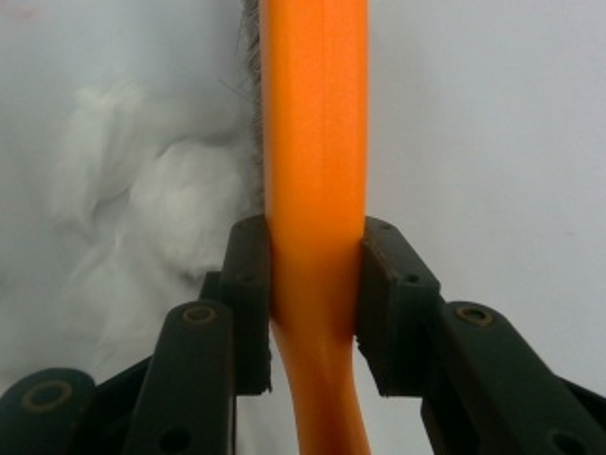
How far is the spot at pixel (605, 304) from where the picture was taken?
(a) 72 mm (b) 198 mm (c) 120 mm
b
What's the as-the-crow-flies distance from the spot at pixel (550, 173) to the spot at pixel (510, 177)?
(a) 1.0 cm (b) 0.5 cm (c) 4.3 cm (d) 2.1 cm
d
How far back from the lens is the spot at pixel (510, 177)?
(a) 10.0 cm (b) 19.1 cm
b
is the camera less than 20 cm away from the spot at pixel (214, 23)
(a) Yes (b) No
a
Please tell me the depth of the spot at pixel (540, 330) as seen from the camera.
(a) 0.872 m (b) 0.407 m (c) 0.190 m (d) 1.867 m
c
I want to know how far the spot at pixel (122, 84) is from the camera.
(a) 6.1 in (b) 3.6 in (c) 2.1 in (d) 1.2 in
a
